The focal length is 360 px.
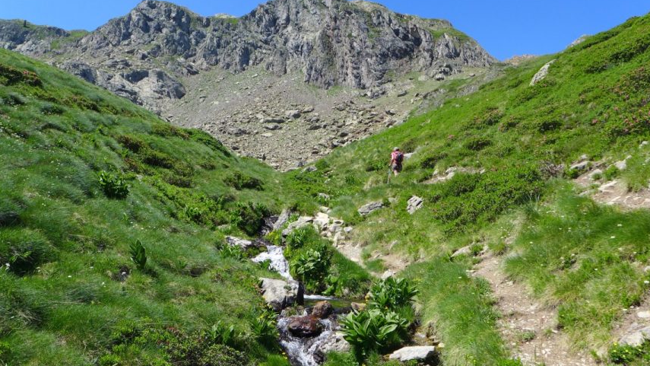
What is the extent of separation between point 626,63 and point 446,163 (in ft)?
37.6

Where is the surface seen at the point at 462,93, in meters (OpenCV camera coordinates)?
(18.13, -11.71, 47.13)

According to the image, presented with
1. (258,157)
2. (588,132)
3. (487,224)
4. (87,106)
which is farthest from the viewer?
(258,157)

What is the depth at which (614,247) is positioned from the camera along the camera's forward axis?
819 centimetres

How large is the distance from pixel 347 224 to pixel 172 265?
419 inches

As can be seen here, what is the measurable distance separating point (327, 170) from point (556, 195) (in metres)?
27.4

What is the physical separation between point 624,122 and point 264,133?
70.8 meters

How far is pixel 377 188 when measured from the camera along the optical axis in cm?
2296

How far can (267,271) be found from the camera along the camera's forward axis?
14.6 metres

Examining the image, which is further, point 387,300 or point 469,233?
point 469,233

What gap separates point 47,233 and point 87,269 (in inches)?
64.1

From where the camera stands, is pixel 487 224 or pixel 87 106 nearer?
pixel 487 224

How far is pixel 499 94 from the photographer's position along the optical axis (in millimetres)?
30996

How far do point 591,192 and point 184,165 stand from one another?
72.3 feet

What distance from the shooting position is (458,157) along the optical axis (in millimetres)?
21724

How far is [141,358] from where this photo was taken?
7.37 m

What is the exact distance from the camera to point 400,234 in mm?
16441

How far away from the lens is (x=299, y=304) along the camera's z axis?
1256 cm

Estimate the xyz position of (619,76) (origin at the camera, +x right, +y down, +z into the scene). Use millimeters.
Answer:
(15689, -5675, 18984)

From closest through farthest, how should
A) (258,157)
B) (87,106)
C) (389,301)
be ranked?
(389,301)
(87,106)
(258,157)

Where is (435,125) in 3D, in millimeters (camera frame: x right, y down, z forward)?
(10342, -5346, 33598)

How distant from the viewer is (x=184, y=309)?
30.9 feet
